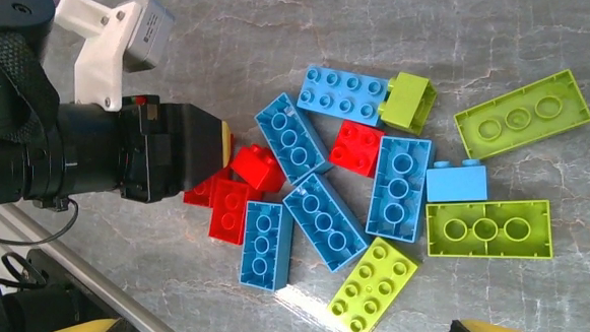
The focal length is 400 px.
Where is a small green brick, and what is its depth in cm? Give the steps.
Pixel: (481, 229)
Edges: (488, 202), (490, 257)
Apparent size = √((490 − 488)² + (257 − 202)²) = 55 px
Real size ≈ 3.2 cm
Depth = focal length × real size / apparent size = 400 × 3.2 / 55 = 23.3 cm
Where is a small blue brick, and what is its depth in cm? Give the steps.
Pixel: (319, 211)
Edges: (301, 183), (353, 258)
Apparent size = √((353 − 301)² + (258 − 183)²) = 91 px
Real size ≈ 6.4 cm
Depth = focal length × real size / apparent size = 400 × 6.4 / 91 = 28.1 cm
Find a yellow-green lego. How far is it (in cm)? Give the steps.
Pixel: (382, 272)
Edges: (344, 323), (398, 250)
Apparent size = √((398 − 344)² + (323 − 250)²) = 91 px
Real size ≈ 6.1 cm
Depth = focal length × real size / apparent size = 400 × 6.1 / 91 = 26.8 cm
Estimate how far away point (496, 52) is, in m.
0.248
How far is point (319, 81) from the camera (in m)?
0.287
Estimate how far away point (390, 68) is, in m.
0.281
